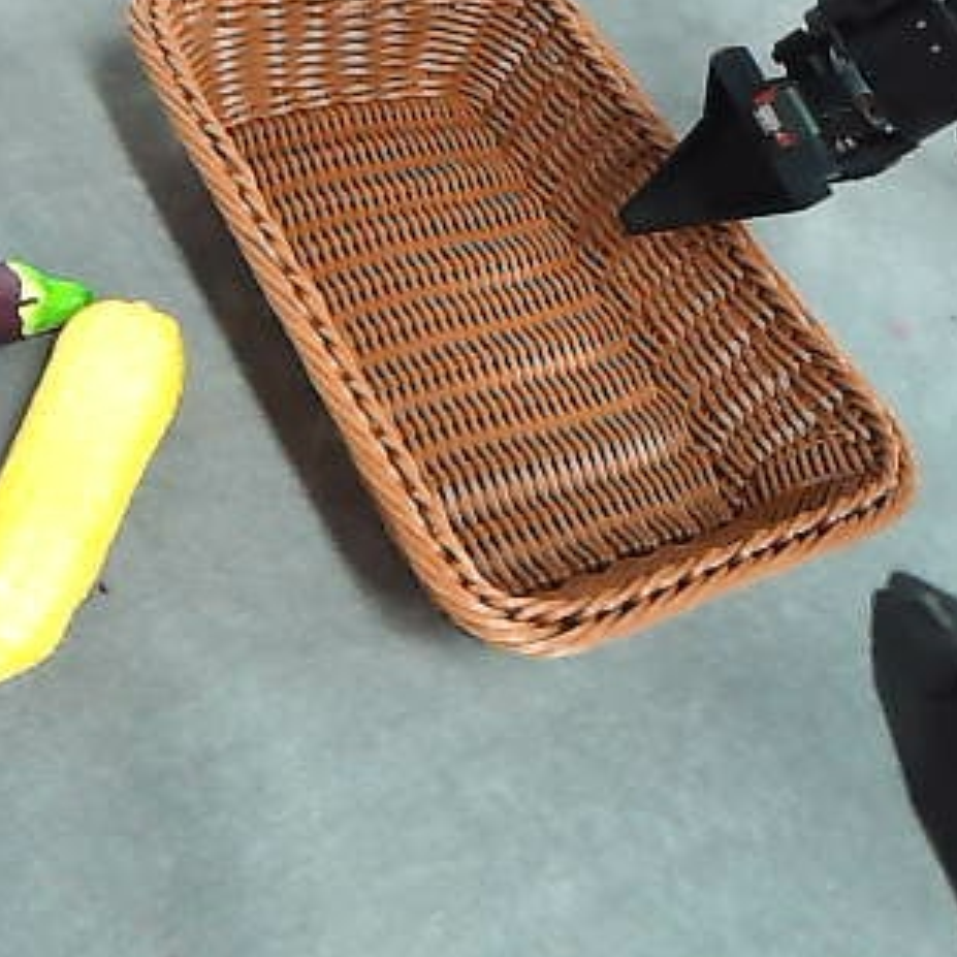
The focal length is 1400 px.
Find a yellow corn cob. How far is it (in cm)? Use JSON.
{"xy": [103, 404], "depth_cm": 42.2}
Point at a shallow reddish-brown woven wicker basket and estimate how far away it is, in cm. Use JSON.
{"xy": [605, 425], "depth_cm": 51.9}
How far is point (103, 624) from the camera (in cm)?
42.1
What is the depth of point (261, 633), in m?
0.435
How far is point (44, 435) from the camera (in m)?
0.414
